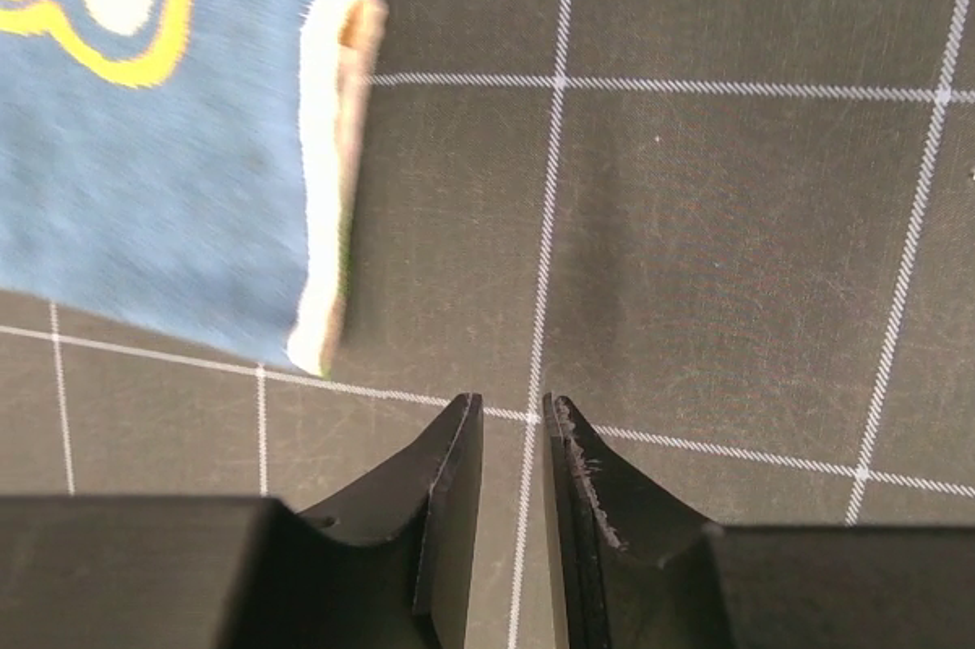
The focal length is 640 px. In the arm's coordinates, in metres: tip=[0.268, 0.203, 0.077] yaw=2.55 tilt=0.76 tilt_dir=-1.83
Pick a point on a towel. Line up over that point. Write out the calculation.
Towel: at (185, 83)
Going straight down, the gripper lands at: (571, 358)
Offset right in the image ~ -0.133 m
Offset up in the image ~ 0.092 m
Image right, in the arm's axes = (cos(yaw), sin(yaw)) = (cos(2.55), sin(2.55)) = (-0.830, 0.558)
Image up, in the arm's axes = (-sin(yaw), cos(yaw)) = (-0.558, -0.830)
Move = offset right * image right + offset up * image up = -0.133 * (-0.830, 0.558) + 0.092 * (-0.558, -0.830) = (0.059, -0.151) m
New position = tip + move = (0.268, 0.203) + (0.059, -0.151) = (0.327, 0.052) m
Length of the move = sqrt(0.059**2 + (-0.151)**2) = 0.162 m
Lined up already (within 0.02 m)? 0.162 >= 0.02, so no
